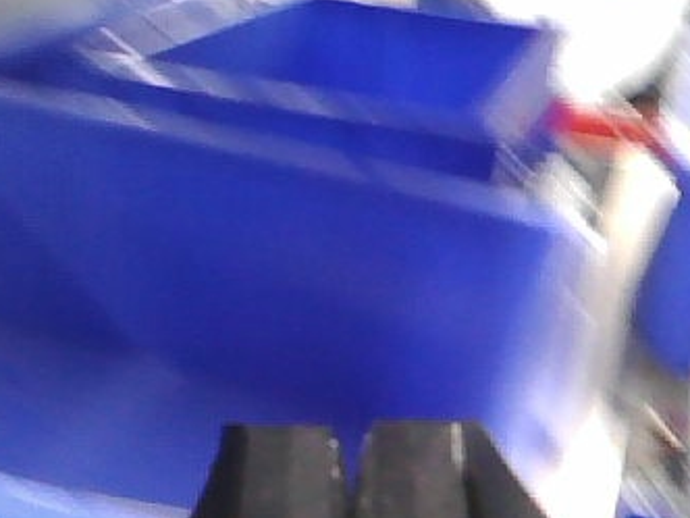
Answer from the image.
Give me the range from the camera to point (75, 371).
Answer:
approximately 63.7cm
What's the z-distance of point (412, 452) from the camera?
Answer:
approximately 10.9cm
Camera-to-point (310, 165) range?
Answer:
approximately 57.8cm
please estimate depth for point (292, 279)
Answer:
approximately 60.6cm
